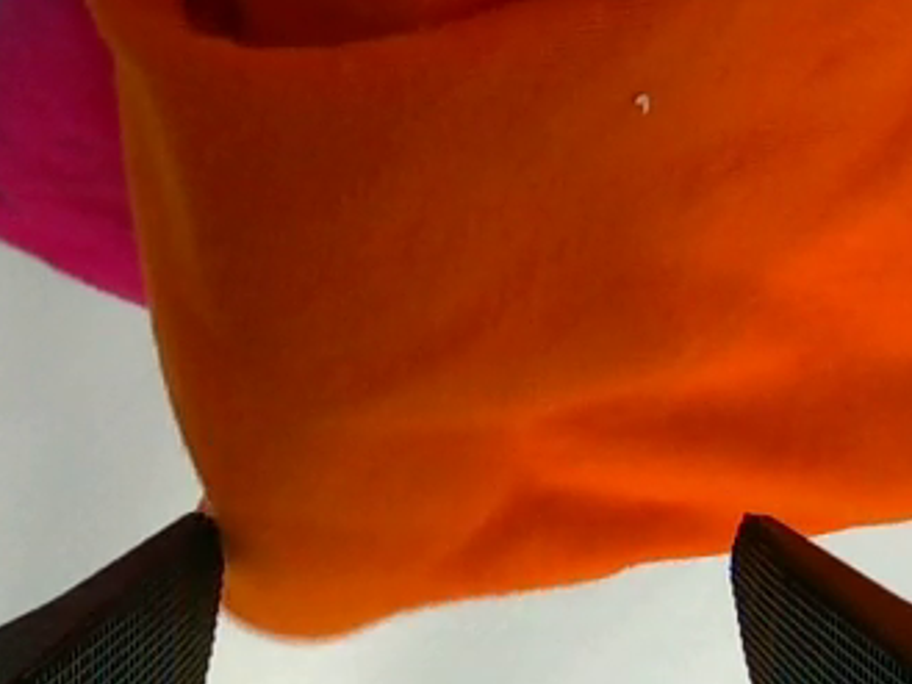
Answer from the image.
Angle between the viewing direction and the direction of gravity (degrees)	34
